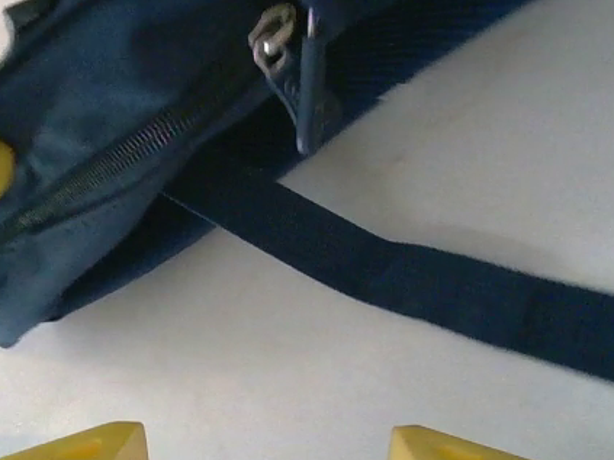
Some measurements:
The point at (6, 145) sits fifteen centimetres from the camera.
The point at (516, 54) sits twenty centimetres from the camera.
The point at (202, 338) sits twenty-six centimetres from the camera.
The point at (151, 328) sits twenty-nine centimetres from the camera.
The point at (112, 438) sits eight centimetres from the camera.
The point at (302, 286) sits twenty-three centimetres from the camera.
